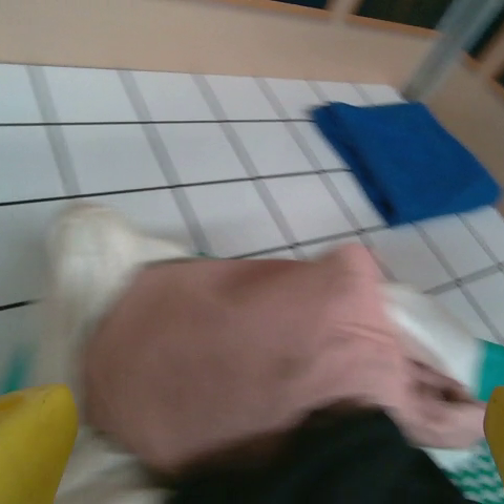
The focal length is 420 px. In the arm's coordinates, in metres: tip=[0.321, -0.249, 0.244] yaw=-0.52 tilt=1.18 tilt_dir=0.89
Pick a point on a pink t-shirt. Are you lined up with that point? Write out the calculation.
Pink t-shirt: pixel (255, 356)
Going straight down, the gripper lands at: (178, 492)
Gap right in the image ≈ 0.019 m
Gap up in the image ≈ 0.049 m
Image right, in the arm's axes = (cos(yaw), sin(yaw)) = (cos(-0.52), sin(-0.52)) = (0.868, -0.497)
Image up, in the arm's axes = (-sin(yaw), cos(yaw)) = (0.497, 0.868)
Move = gap right × image right + gap up × image up = 0.019 × (0.868, -0.497) + 0.049 × (0.497, 0.868) = (0.041, 0.033) m
Goal = tip + move = (0.321, -0.249) + (0.041, 0.033) = (0.362, -0.216) m
Distance to move = √(0.041² + 0.033²) = 0.053 m
Lined up (within 0.02 m)? 0.053 ≥ 0.02, so no
